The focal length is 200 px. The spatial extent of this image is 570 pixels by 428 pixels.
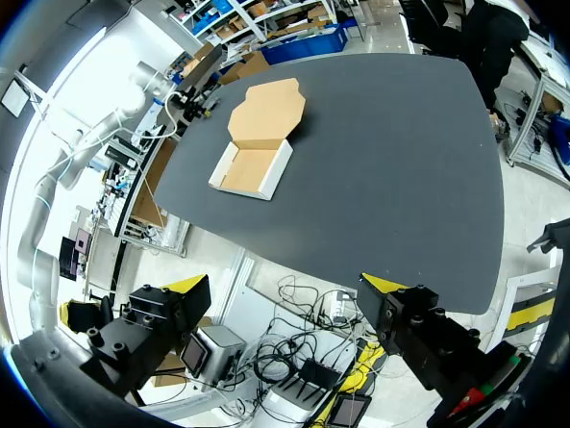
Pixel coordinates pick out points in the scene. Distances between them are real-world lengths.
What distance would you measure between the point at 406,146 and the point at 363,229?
0.19 metres

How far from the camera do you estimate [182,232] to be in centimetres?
167.8

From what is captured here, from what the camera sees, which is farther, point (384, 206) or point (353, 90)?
point (353, 90)

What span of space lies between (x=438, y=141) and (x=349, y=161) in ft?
0.66

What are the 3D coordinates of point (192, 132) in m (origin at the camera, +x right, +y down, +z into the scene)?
(-0.435, -0.381, 0.827)

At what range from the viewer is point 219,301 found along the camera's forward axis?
1350mm

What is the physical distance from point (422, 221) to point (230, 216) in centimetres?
42.2

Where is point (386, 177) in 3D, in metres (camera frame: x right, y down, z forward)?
(0.189, -0.067, 0.337)

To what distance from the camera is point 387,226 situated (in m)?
0.31

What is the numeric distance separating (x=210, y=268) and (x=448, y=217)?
1582 mm

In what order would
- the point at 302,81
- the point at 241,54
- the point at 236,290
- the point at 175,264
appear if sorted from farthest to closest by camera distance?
the point at 241,54 > the point at 175,264 > the point at 236,290 > the point at 302,81

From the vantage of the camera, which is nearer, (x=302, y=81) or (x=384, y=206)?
(x=384, y=206)

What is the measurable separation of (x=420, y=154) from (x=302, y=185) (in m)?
0.26

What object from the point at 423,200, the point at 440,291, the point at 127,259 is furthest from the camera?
the point at 127,259

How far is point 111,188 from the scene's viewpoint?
1180 millimetres

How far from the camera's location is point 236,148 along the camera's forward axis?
574 millimetres

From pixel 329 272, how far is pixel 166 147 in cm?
181.4

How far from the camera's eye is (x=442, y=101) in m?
0.31

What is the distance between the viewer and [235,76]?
6.385 feet

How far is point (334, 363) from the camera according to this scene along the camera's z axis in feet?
2.60

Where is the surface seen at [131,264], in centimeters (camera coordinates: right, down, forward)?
(-237.4, 80.7, 239.8)

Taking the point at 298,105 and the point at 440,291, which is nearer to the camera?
the point at 440,291

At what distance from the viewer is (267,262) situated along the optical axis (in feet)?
4.22
